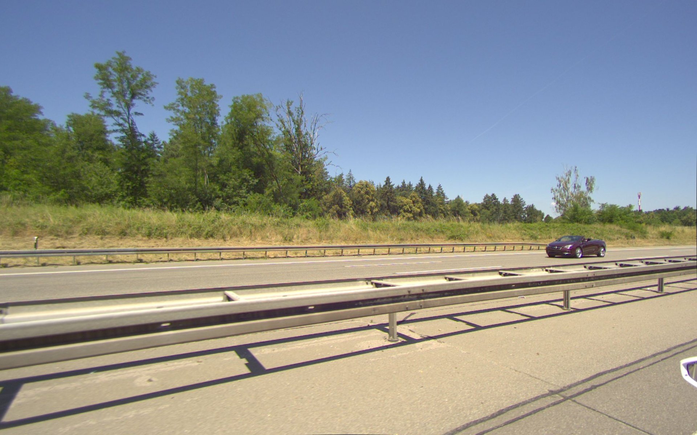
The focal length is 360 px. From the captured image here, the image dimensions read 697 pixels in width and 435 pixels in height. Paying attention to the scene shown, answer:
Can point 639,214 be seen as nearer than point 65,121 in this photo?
No

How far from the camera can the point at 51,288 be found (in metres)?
8.94

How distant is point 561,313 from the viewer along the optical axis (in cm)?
605

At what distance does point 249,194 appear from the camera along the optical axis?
37.8 m

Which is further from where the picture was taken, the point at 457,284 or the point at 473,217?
the point at 473,217

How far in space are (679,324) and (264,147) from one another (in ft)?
125

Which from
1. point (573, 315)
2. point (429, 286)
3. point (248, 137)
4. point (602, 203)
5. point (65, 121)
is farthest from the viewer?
point (602, 203)

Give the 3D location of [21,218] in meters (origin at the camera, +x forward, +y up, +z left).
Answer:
(18.78, 0.09, 17.31)

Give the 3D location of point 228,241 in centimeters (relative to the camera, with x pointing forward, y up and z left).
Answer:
(2305, -136, 793)

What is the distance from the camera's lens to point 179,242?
21453 millimetres

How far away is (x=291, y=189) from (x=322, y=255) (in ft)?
63.5

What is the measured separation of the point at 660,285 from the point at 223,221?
22.5m

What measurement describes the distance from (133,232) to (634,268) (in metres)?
23.1

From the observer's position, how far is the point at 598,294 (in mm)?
7923

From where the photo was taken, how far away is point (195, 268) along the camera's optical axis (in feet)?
47.2

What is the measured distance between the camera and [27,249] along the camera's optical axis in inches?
639

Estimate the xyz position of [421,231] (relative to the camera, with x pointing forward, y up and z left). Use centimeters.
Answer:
(3279, -97, -646)

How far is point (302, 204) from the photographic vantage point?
4080 cm

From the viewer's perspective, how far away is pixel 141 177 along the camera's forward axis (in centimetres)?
3244

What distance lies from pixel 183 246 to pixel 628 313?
1937cm

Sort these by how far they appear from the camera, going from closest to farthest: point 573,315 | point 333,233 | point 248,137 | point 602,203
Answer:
1. point 573,315
2. point 333,233
3. point 248,137
4. point 602,203

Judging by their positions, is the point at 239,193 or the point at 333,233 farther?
the point at 239,193

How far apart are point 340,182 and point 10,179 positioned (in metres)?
33.6
